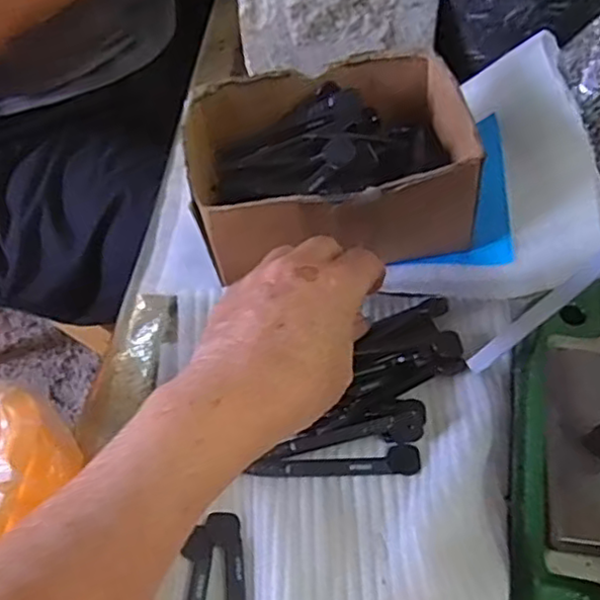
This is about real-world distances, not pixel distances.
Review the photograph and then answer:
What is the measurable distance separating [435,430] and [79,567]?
20.8 cm

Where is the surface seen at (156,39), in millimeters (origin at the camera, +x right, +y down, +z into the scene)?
(-145, -259, 714)

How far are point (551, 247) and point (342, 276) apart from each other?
17.2cm

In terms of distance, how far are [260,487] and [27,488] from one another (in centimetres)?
11.1

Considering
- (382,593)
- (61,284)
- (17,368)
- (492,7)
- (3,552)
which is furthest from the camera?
(17,368)

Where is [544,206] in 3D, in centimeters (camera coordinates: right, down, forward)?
(14.8, -5.5, 40.7)

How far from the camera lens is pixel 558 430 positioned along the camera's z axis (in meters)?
0.294

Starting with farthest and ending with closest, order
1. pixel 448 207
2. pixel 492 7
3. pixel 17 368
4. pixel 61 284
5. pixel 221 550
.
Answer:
1. pixel 17 368
2. pixel 61 284
3. pixel 492 7
4. pixel 448 207
5. pixel 221 550

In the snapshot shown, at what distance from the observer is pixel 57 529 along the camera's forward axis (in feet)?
0.666

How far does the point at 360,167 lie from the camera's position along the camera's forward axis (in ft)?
1.326

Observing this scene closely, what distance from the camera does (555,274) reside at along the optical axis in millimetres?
383

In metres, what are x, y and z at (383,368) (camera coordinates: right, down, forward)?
(0.047, 0.039, 0.366)

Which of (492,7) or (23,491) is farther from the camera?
(492,7)

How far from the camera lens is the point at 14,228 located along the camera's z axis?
2.093 ft

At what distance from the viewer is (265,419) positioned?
247mm

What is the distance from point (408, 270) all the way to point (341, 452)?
124mm

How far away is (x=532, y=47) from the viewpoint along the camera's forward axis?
0.449m

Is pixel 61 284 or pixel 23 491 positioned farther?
pixel 61 284

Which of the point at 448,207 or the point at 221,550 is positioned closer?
the point at 221,550

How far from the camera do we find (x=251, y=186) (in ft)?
1.355

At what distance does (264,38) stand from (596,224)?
0.272 metres

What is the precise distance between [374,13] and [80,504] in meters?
0.407

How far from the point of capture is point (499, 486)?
0.322 metres
